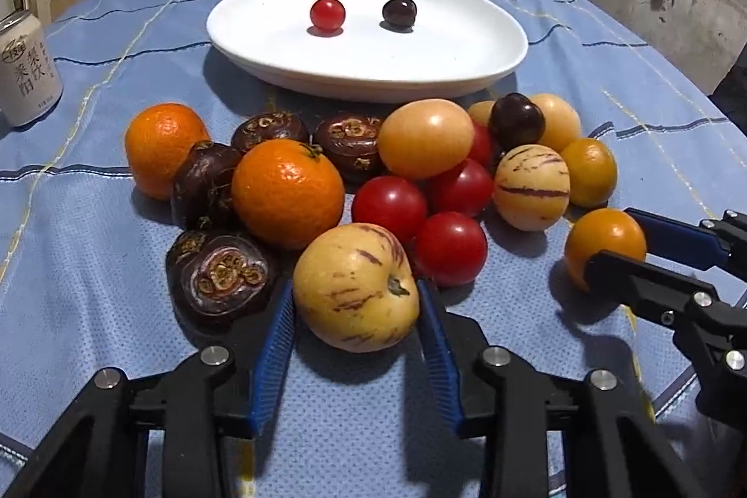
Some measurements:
**Could you tell me the width of the red tomato at (450, 241)? Answer in a sentence.**
The span of the red tomato at (450, 241) from edge to edge is 0.028 meters.

**What's the depth of the red tomato at (450, 241) in this frame? Answer in a sentence.**
Judging by eye, the red tomato at (450, 241) is 0.129 meters from the camera.

**What's the depth to the white plate? Answer in a sentence.**
The white plate lies at roughly 0.292 meters from the camera.

